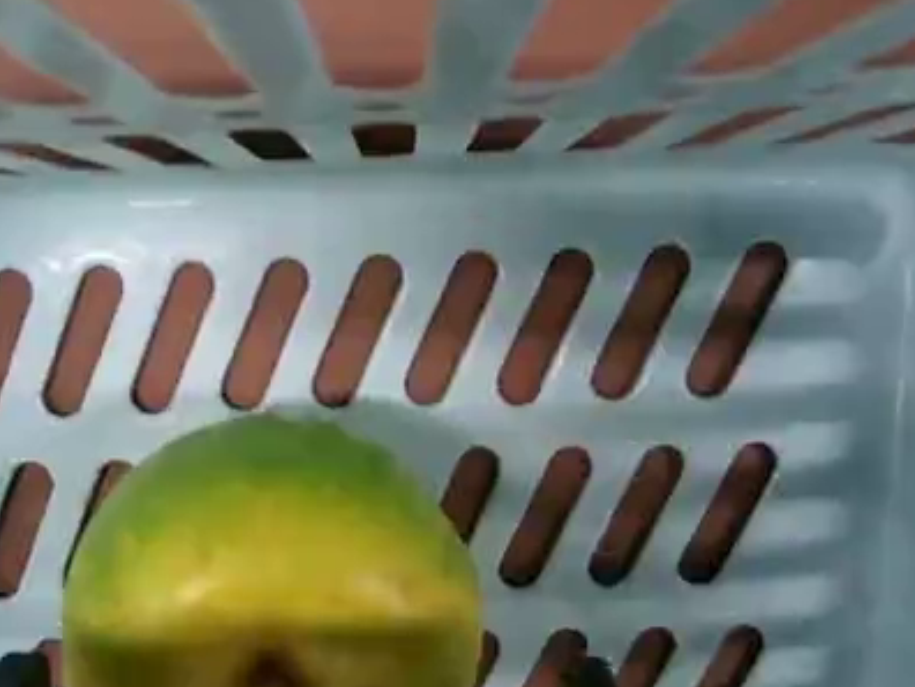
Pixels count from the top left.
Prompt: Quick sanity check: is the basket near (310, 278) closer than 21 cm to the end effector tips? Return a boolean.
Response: true

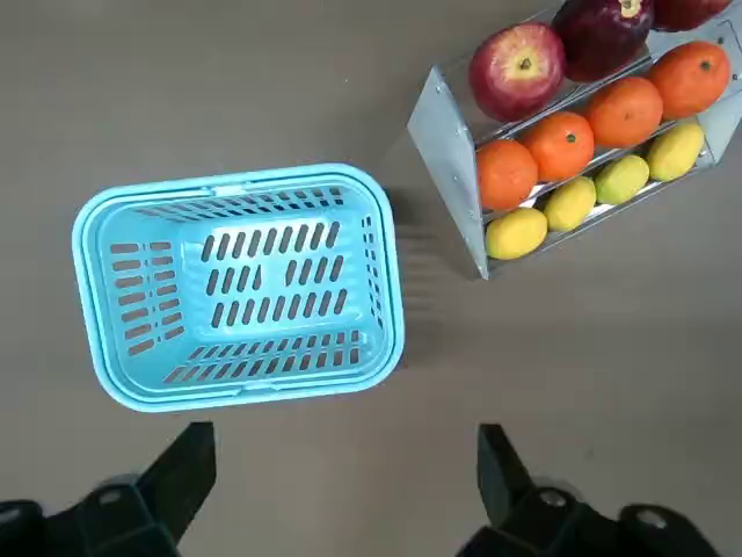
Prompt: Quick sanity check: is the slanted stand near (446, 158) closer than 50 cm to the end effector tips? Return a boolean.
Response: true

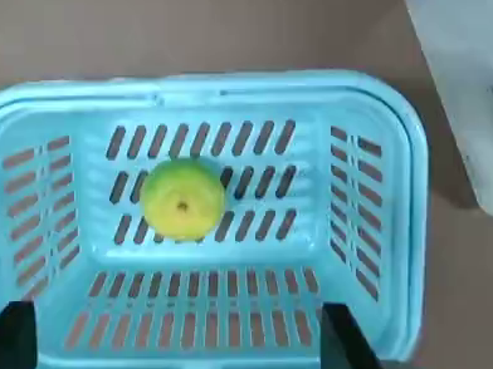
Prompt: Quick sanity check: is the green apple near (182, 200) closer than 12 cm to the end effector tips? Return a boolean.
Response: false

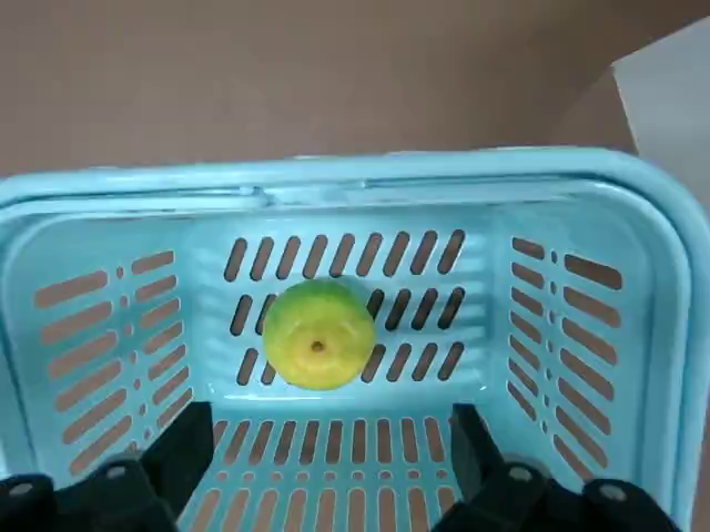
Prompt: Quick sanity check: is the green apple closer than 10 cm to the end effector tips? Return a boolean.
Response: false

